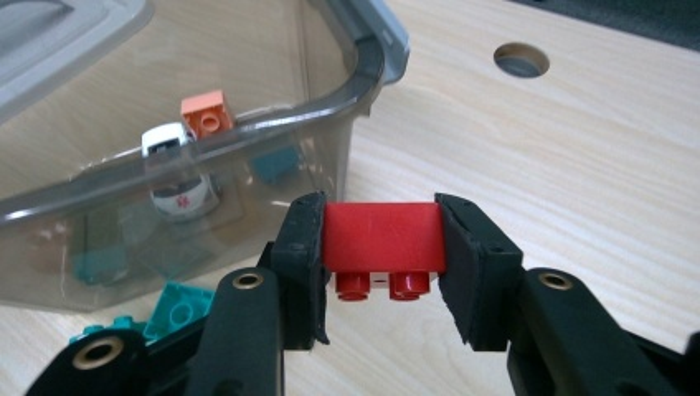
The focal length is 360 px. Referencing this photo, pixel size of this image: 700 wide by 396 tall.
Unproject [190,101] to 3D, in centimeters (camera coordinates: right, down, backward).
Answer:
(-11.9, -7.3, -26.9)

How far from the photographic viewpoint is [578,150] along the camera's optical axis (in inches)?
10.89

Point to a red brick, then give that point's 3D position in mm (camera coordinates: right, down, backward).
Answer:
(380, 240), at (8, 11, -94)

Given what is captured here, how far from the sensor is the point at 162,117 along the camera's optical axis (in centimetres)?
30.8

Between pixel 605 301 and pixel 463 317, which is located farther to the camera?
pixel 605 301

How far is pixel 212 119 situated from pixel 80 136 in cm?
12.7

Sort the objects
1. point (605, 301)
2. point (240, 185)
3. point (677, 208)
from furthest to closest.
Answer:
point (677, 208) > point (605, 301) > point (240, 185)

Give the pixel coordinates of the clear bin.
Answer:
(364,78)

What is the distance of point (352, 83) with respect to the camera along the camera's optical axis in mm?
138

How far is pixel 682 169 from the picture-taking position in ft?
0.867

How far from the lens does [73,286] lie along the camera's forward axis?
0.182 m

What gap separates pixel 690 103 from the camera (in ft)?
0.972

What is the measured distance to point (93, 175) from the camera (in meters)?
0.120

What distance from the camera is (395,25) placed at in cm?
17.7

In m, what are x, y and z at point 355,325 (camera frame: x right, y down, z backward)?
(0.004, 0.078, -0.217)

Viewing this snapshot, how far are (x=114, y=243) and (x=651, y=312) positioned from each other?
297 mm

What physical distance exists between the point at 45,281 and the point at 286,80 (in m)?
0.219

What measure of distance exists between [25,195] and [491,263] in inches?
5.58

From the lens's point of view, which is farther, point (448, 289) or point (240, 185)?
point (240, 185)
